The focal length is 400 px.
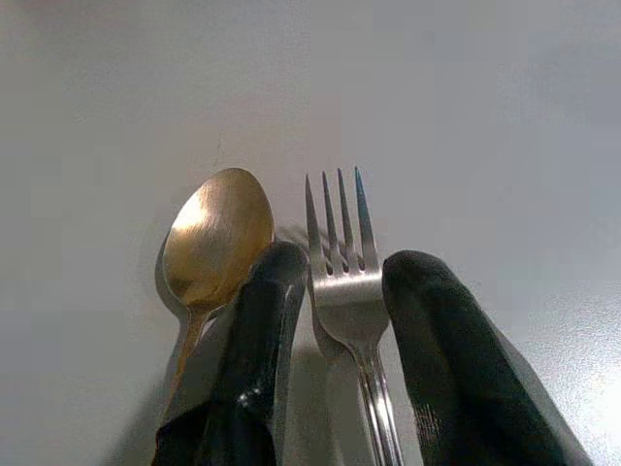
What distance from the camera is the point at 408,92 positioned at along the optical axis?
0.699ft

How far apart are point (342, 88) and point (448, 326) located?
7.13 inches

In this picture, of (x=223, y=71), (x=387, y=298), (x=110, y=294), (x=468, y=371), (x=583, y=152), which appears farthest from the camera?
(x=223, y=71)

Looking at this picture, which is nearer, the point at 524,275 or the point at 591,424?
the point at 591,424

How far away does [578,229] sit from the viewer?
0.147m

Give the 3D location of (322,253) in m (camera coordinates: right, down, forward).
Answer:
(0.003, 0.008, 0.143)

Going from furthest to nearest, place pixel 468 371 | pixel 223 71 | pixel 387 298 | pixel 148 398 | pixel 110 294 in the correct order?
pixel 223 71 → pixel 110 294 → pixel 148 398 → pixel 387 298 → pixel 468 371

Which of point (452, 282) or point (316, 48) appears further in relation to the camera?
point (316, 48)

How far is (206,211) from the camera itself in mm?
155

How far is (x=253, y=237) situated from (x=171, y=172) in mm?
68

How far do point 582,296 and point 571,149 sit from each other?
0.078 meters

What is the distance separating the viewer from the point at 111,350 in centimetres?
13.1

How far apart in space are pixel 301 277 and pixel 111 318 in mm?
82

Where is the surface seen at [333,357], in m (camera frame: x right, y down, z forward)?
(0.006, 0.039, 0.123)

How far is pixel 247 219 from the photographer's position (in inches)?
6.00

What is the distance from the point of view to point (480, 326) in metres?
0.068

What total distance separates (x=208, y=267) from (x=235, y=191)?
0.122ft

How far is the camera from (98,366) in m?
0.127

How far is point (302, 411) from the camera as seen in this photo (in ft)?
0.372

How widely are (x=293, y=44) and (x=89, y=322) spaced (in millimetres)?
212

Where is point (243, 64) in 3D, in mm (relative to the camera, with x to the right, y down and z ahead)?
(-46, -108, 251)

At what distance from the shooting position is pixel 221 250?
0.468 ft
